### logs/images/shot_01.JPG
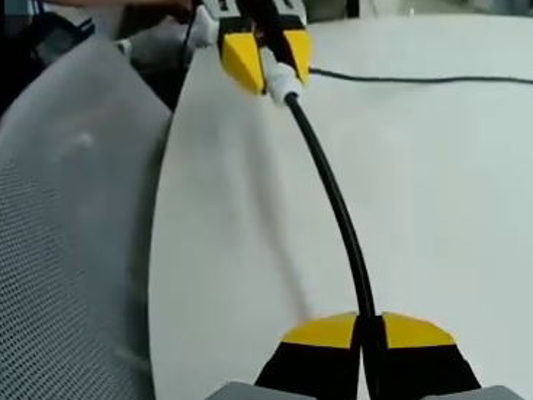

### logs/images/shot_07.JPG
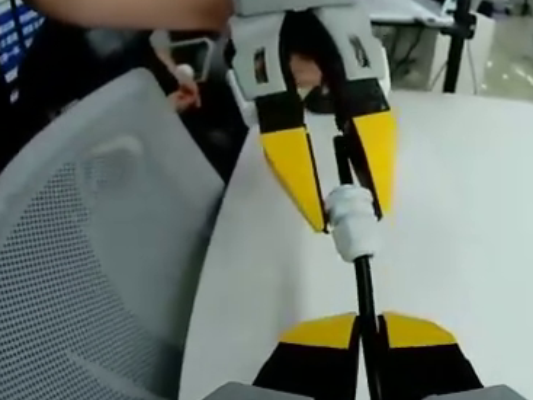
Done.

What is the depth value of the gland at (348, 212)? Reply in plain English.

It's about 12.4 cm away.

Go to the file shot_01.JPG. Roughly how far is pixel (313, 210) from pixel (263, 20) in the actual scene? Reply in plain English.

roughly 16.6 cm

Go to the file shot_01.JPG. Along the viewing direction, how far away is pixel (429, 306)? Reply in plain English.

The camera is 17.5 cm from pixel (429, 306).

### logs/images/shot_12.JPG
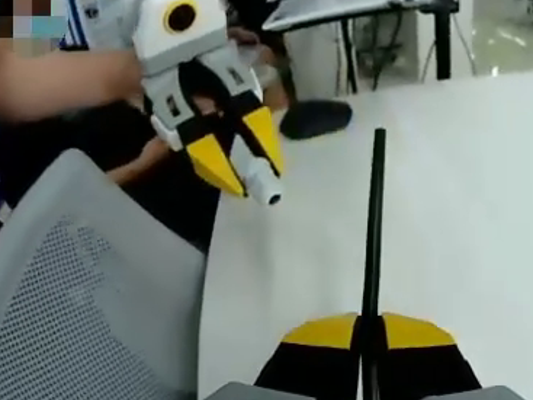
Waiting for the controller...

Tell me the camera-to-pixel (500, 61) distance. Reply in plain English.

197.6 cm from the camera.

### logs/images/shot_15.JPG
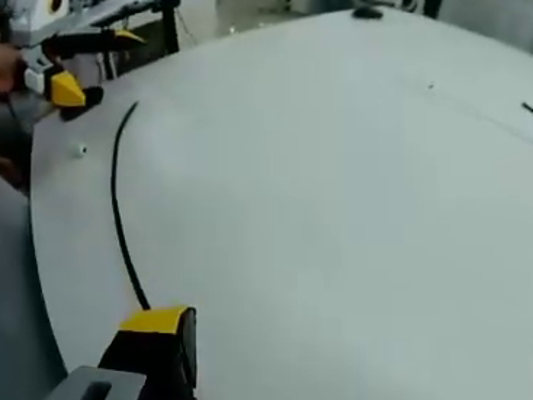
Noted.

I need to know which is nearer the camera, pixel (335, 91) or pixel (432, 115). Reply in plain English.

I'd say pixel (432, 115).

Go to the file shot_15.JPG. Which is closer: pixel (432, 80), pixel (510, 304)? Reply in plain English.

Pixel (510, 304), by the look of it.

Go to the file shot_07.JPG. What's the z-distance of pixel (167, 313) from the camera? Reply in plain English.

It's 24.8 cm away.

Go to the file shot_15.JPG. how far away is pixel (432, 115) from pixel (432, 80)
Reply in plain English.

The distance is about 13.3 cm.

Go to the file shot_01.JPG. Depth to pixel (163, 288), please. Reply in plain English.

Close to 23.2 cm.

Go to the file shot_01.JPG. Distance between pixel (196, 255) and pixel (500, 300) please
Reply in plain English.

It comes to 23.1 cm.

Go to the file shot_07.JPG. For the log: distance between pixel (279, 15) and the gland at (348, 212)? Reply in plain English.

About 12.4 cm, straight-line.

